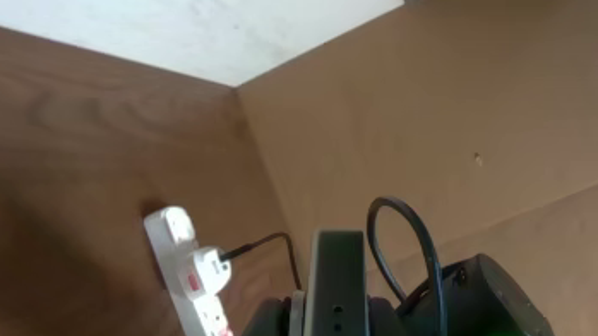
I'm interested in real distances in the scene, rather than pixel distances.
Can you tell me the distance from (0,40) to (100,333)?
0.29m

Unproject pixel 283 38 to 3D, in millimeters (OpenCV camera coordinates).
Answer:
(-24, -210, 895)

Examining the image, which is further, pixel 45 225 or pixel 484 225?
pixel 484 225

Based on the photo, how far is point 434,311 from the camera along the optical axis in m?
0.27

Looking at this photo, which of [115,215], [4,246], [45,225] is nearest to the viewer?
[4,246]

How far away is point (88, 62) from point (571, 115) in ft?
2.34

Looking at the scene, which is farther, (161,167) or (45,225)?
(161,167)

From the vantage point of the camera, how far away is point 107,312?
0.53m

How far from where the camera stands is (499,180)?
901 millimetres

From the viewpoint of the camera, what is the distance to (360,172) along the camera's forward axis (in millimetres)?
978

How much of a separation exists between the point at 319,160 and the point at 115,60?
416 millimetres

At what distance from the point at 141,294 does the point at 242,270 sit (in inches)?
9.23

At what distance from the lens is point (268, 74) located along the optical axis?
1.03 metres

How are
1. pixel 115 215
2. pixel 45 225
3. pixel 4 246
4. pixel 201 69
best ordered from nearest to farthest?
pixel 4 246 < pixel 45 225 < pixel 115 215 < pixel 201 69

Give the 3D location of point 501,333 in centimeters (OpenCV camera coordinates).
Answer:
(9.3, 7.6, 25.6)

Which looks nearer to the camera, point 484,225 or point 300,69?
point 484,225

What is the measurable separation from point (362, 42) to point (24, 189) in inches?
25.27

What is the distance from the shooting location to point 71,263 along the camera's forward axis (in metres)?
0.51

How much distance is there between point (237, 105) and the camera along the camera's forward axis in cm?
104.5

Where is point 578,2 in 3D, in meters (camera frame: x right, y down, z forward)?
(0.450, -0.265, 0.854)

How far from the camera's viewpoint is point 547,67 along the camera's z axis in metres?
0.87

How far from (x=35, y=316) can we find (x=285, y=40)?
58.9 centimetres

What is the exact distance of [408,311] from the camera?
0.939 ft
